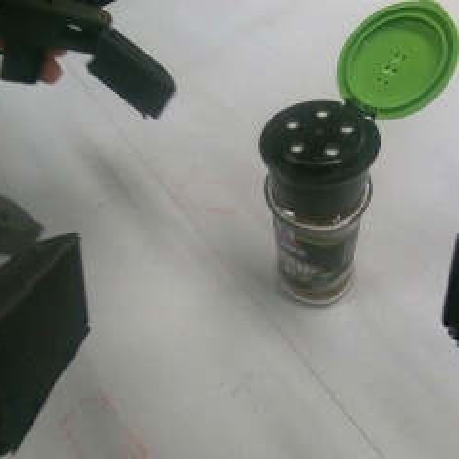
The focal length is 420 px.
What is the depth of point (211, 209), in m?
0.264
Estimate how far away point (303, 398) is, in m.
0.195
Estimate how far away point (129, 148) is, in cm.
30.6
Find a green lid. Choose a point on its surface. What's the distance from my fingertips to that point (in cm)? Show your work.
Where the fingertips would meet: at (259, 253), depth ≈ 11.2 cm
Green lid: at (400, 50), depth ≈ 14.4 cm
Forward = object depth − fingertip depth = 14.4 − 11.2 = 3.2 cm
Right of the fingertips ≈ 5.2 cm
Down from the fingertips ≈ -6.9 cm
Straight-line distance = √(forward² + right² + down²) = √(3.2² + 5.2² + (-6.9)²) = 9.2 cm
